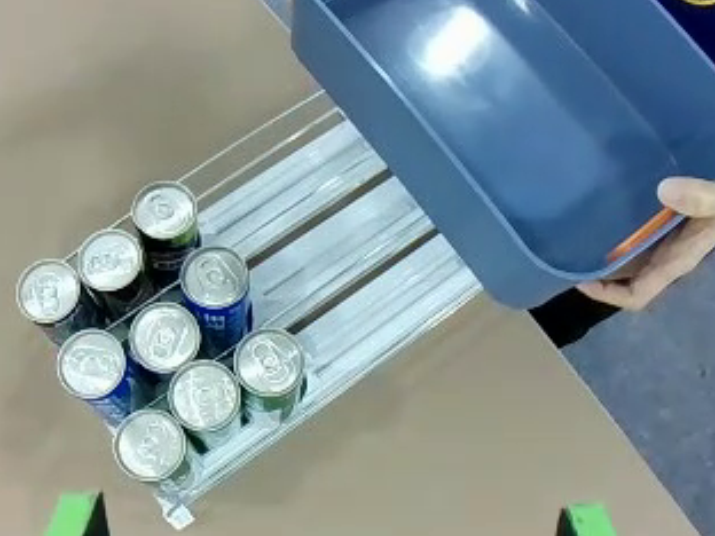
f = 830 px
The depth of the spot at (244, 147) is 0.806 meters.
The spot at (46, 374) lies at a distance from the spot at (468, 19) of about 0.476 meters.
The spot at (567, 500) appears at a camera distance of 0.715 meters.
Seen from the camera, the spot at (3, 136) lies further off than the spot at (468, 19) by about 0.189 meters.
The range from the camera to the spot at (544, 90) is 0.587 meters.
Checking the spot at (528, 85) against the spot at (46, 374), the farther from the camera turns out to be the spot at (46, 374).
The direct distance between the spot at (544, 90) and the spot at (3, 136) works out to 0.540 meters.
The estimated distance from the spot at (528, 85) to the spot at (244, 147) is 0.323 meters.
